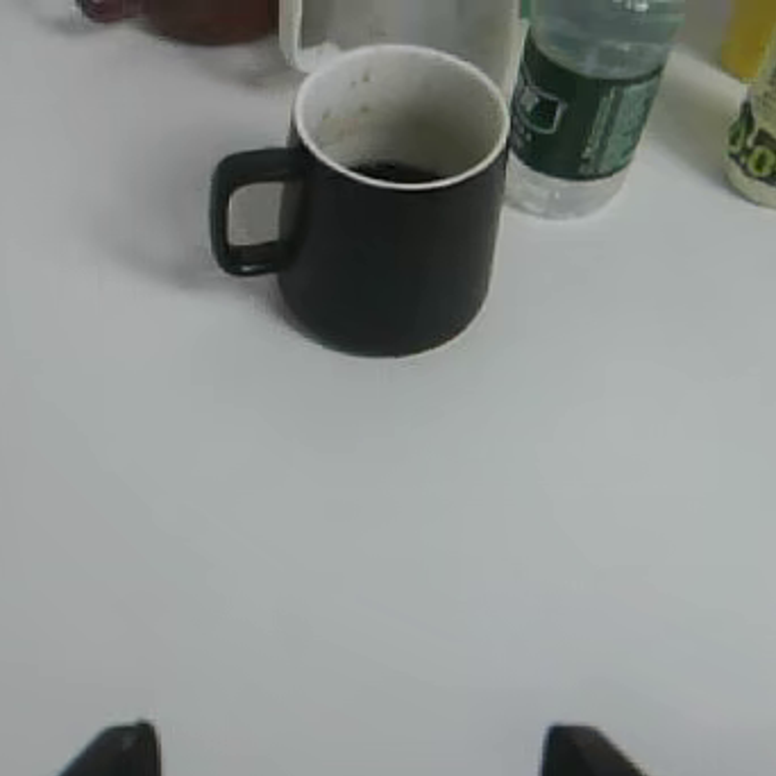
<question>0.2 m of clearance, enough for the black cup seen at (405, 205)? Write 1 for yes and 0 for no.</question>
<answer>1</answer>
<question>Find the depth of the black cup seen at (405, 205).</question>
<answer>About 39.5 cm.</answer>
